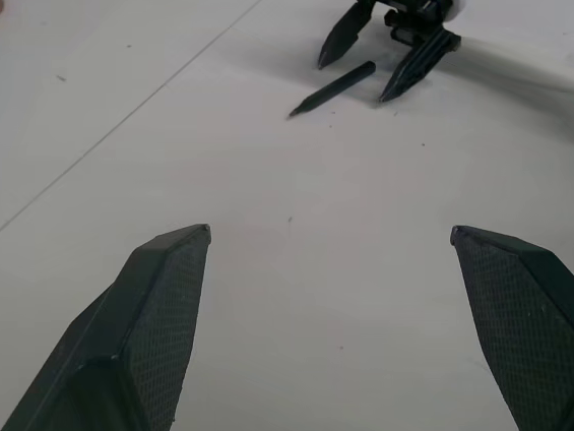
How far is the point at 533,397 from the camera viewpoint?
6.9cm

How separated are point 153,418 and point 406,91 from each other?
0.34 metres

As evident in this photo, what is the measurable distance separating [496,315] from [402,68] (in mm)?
287

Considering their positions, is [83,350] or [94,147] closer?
[83,350]

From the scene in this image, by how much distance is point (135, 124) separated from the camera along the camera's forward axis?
33.0cm

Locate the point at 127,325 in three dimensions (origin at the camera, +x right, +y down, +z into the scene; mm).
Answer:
(-24, 17, 62)

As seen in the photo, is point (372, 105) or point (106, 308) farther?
point (372, 105)

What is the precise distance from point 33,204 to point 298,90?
0.740ft

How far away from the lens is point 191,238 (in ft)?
0.29

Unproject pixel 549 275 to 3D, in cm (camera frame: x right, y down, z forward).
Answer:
(4.6, 1.1, 7.0)

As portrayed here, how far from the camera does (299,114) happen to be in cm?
33.5

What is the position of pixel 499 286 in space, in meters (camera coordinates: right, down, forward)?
(0.044, 0.015, 0.081)

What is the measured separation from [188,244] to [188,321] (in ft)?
0.05

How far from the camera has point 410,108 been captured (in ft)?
1.10

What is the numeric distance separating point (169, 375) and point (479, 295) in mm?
68

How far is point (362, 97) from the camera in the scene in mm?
347

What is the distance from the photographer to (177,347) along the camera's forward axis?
7.7cm

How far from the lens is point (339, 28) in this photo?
0.36m

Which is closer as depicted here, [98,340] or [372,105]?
[98,340]

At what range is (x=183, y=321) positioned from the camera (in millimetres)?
82

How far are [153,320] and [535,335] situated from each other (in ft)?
0.21
